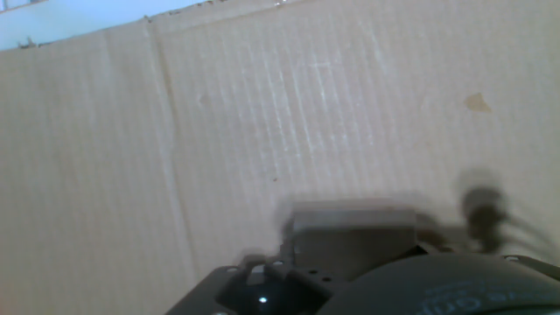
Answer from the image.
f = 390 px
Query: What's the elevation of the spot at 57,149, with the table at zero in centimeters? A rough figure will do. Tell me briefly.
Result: Its height is 0 centimeters.
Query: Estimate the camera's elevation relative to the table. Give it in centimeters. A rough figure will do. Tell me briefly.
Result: The camera is at 26 centimeters.
